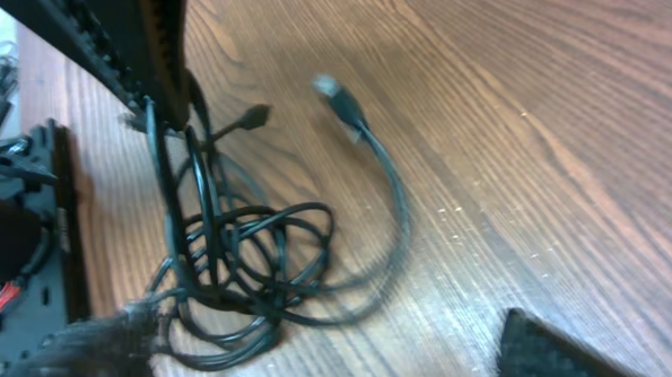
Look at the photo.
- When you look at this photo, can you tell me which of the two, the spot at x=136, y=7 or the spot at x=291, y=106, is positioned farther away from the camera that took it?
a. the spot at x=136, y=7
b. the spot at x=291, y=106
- b
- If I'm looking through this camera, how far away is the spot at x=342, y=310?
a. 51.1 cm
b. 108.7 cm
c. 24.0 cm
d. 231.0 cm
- c
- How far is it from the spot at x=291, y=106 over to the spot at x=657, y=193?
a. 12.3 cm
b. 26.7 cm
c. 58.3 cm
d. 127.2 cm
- b
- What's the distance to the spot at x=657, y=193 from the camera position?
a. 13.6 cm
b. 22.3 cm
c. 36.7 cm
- b
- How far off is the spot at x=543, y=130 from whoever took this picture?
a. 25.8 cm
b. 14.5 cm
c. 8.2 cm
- a
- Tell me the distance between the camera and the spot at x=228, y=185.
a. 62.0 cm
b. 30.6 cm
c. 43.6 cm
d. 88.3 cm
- b
